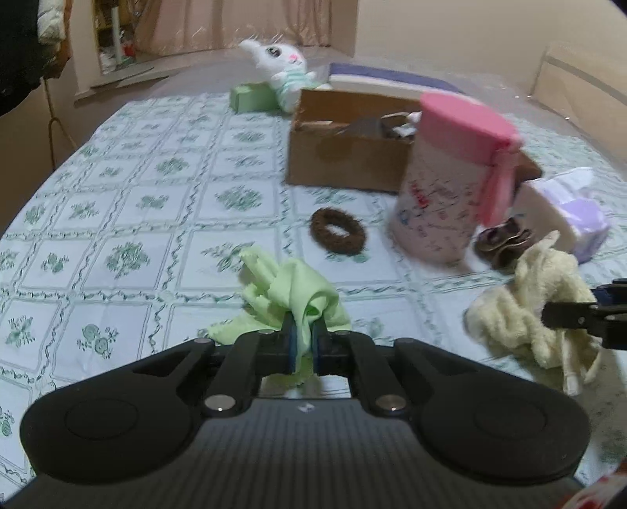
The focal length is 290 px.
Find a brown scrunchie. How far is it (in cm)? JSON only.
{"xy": [337, 230], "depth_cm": 27.1}
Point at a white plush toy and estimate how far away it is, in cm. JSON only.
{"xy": [281, 74], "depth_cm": 45.3}
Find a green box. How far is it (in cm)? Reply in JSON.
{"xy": [250, 95], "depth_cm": 50.0}
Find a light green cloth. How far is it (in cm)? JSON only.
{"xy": [291, 289], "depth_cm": 15.5}
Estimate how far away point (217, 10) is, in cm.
142.8
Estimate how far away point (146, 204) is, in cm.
29.2
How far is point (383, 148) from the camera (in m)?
0.285
